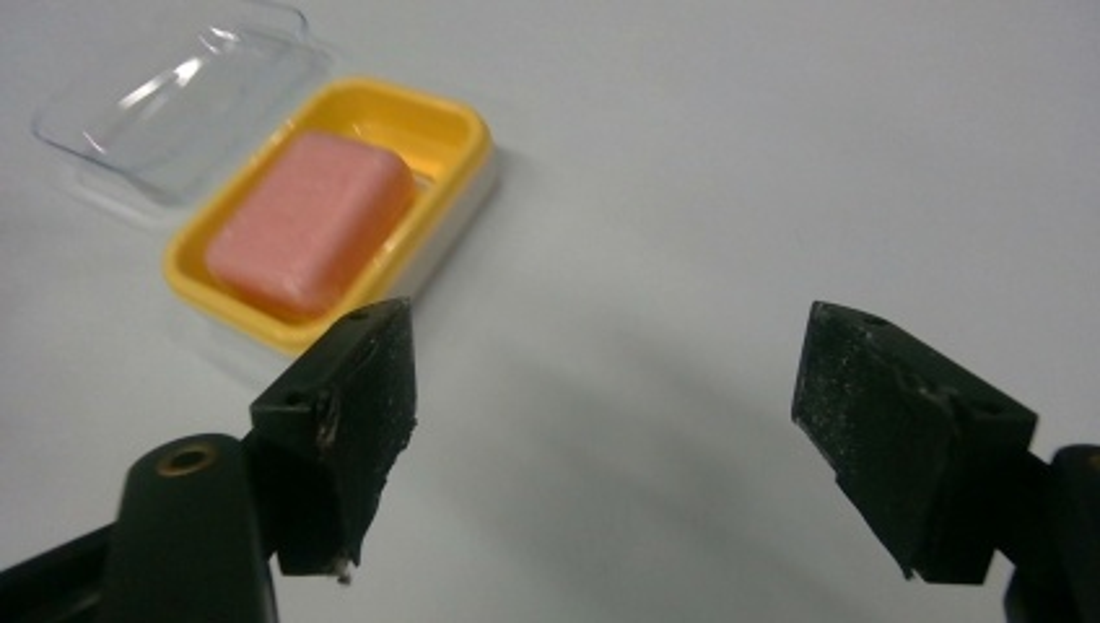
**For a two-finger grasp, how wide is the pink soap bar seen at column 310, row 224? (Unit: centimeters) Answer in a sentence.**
The width across the pink soap bar seen at column 310, row 224 works out to 7.9 centimeters.

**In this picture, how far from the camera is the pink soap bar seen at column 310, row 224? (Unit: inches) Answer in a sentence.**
In camera coordinates, the pink soap bar seen at column 310, row 224 has a depth of 8.5 inches.

